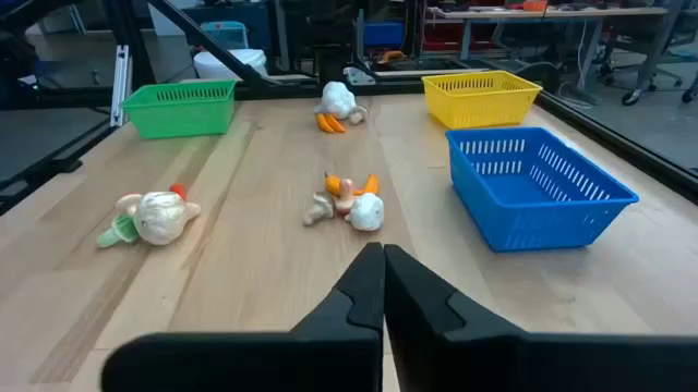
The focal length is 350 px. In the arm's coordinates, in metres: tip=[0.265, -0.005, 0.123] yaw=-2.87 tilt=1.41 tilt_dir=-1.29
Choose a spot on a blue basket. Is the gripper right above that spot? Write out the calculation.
Blue basket: pixel (546, 192)
Where the gripper would land: below the image
Error right in the image ~ 0.190 m
Error up in the image ~ 0.240 m
Image right, in the arm's axes = (cos(yaw), sin(yaw)) = (cos(-2.87), sin(-2.87)) = (-0.963, -0.268)
Image up, in the arm's axes = (-sin(yaw), cos(yaw)) = (0.268, -0.963)
Move = error right * image right + error up * image up = 0.190 * (-0.963, -0.268) + 0.240 * (0.268, -0.963) = (-0.119, -0.282) m
New position = tip + move = (0.265, -0.005) + (-0.119, -0.282) = (0.146, -0.287) m
Length of the move = sqrt((-0.119)**2 + (-0.282)**2) = 0.306 m
Lined up (within 0.02 m)? 0.306 >= 0.02, so no
